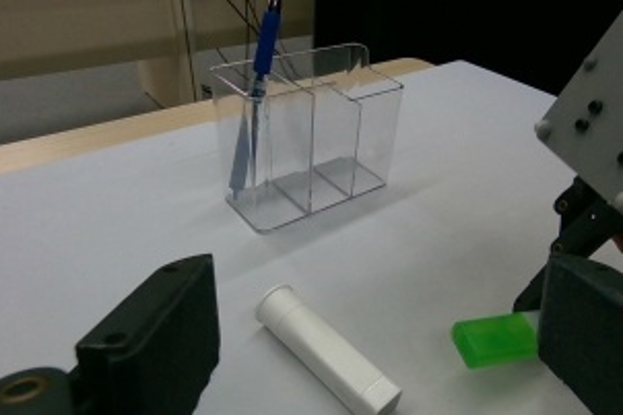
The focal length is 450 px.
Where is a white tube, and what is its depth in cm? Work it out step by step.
Pixel: (326, 358)
Opposite edges: (311, 370), (343, 338)
Size in the image = √((343 - 311)² + (370 - 338)²) = 45 px
Actual size ≈ 2.3 cm
Distance = focal length · actual size / size in the image = 450 · 2.3 / 45 = 23.0 cm
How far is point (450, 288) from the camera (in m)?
0.295
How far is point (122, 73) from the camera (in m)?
2.300
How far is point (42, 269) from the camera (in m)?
0.281
